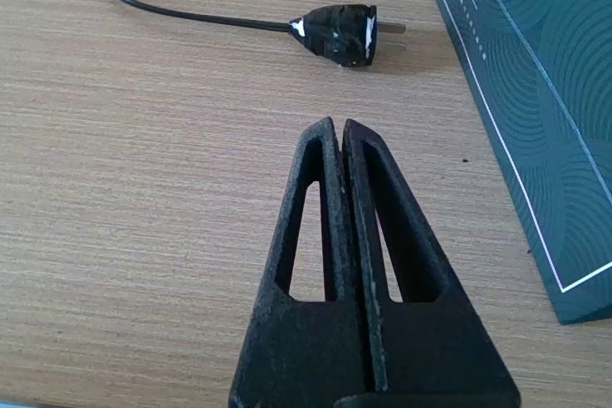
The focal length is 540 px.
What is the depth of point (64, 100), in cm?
26.1
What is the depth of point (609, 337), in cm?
21.5
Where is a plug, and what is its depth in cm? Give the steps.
Location: (338, 27)
Opposite edges: (345, 5), (349, 66)
Apparent size = √((349 - 345)² + (66 - 5)²) = 61 px
True size ≈ 2.9 cm
Depth = focal length · true size / apparent size = 540 · 2.9 / 61 = 25.7 cm
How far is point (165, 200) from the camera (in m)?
0.238
